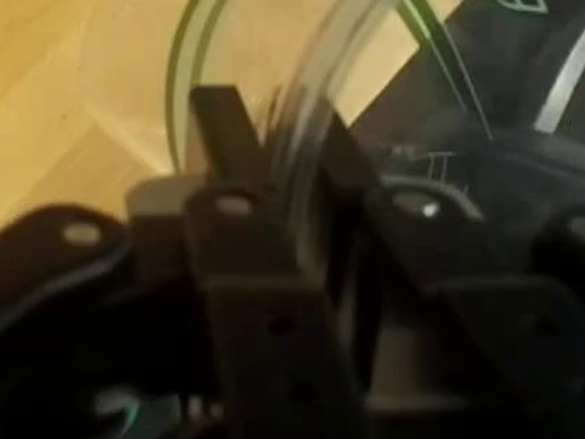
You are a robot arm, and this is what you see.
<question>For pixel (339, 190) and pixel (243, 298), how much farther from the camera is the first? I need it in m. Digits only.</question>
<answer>0.035</answer>
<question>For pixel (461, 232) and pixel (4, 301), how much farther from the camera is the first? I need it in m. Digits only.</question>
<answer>0.025</answer>
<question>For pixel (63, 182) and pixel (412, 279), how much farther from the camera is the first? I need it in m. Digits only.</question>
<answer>0.313</answer>
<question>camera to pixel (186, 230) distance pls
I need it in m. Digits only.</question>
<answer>0.122</answer>
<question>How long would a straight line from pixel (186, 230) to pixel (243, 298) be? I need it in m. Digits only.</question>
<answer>0.022</answer>
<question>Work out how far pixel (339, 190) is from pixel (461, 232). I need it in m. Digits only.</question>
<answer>0.018</answer>
